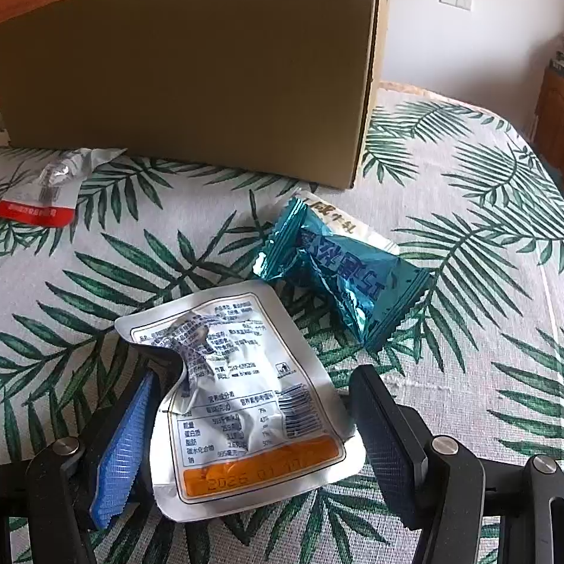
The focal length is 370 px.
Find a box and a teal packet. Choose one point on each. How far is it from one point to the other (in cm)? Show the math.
Box: pixel (254, 70), depth ≈ 16.4 cm
Teal packet: pixel (370, 285), depth ≈ 13.3 cm
Offset in the image plane ≈ 11.7 cm
Depth offset = 16.4 - 13.3 = 3.1 cm
Total distance = √(offset in the image plane² + depth offset²) = √(11.7² + 3.1²) = 12.1 cm
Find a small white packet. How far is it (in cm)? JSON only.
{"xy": [254, 427], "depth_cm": 10.3}
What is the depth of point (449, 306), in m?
0.145
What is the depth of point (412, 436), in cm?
7.7
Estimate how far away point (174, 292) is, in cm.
15.2
